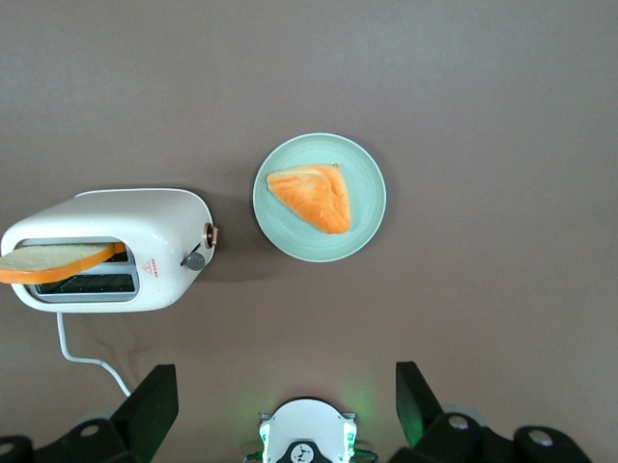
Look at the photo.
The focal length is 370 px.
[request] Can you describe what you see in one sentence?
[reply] A white toaster with a slice of bread sticking out of it sits on a plain grey-brown surface beside a light green plate holding a golden-brown, roughly triangular piece of bread or pastry, with black gripper fingers at the bottom of the view.
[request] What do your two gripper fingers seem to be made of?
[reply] Black plastic, with metal screws
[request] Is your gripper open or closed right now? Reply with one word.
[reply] Open
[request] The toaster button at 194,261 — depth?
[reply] ~0.463 m
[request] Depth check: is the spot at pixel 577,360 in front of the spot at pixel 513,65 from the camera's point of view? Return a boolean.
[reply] false
